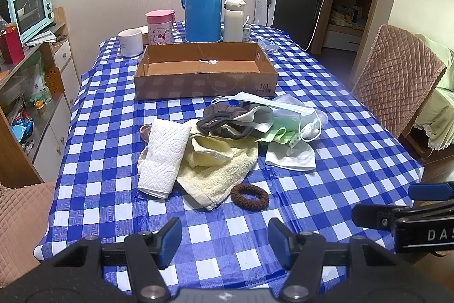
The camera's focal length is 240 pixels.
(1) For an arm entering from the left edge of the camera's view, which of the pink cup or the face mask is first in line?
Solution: The pink cup
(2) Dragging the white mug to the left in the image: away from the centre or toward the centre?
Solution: Away from the centre
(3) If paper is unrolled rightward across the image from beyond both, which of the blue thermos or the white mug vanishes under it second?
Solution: The blue thermos
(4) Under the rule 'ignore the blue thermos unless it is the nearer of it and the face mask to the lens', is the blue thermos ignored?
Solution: Yes
